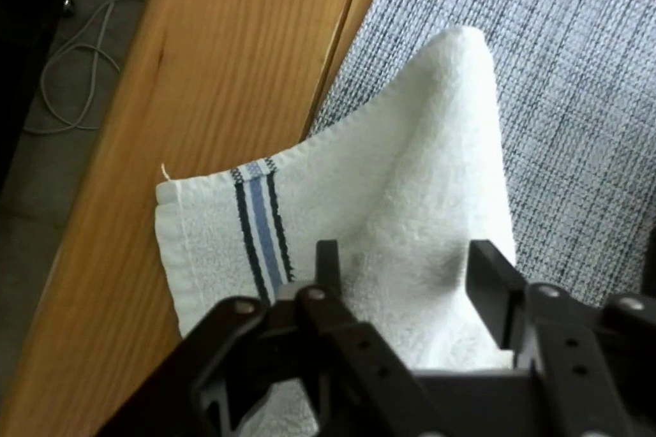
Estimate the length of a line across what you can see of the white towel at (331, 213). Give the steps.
Actual size ≈ 14.4 cm
Edges: (157, 234), (506, 193)
Size in pixels = √((506 − 157)² + (234 − 193)²) = 351 px
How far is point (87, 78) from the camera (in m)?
0.83
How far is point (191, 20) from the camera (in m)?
0.21
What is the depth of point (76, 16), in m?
0.83
